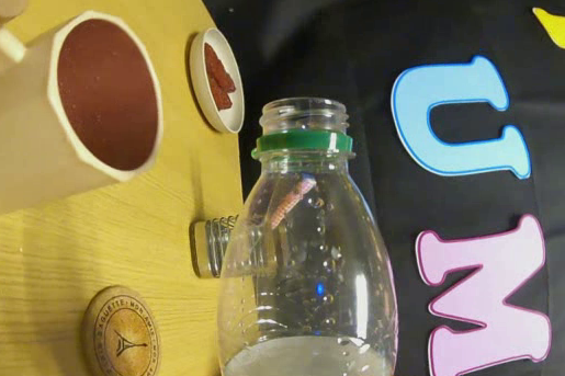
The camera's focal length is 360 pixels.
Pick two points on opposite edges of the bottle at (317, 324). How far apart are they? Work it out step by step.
Actual span ≈ 5.6 cm
Edges: (218, 329), (397, 321)
Span in the image = √((397 − 218)² + (329 − 321)²) = 179 px
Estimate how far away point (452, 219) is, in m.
0.651
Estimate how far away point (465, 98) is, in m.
0.679
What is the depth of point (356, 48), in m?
0.714
